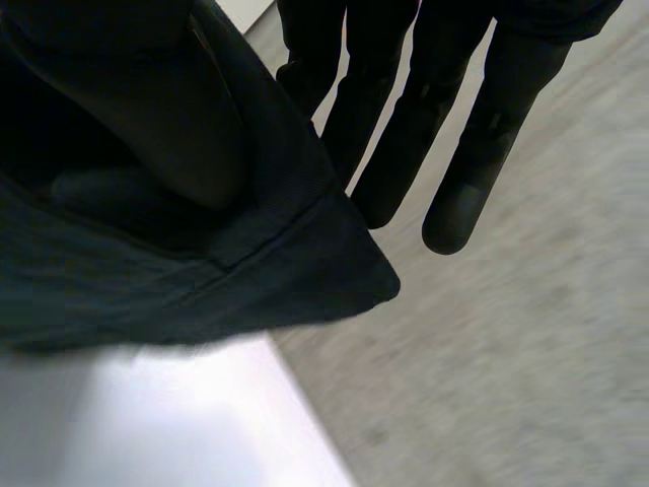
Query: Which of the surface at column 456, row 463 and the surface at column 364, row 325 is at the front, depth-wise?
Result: surface at column 456, row 463
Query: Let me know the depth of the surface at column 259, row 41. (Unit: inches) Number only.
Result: 33.0
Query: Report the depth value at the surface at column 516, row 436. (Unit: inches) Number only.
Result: 20.1
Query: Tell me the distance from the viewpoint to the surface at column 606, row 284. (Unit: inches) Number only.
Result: 19.7
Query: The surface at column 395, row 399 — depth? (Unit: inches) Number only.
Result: 23.2
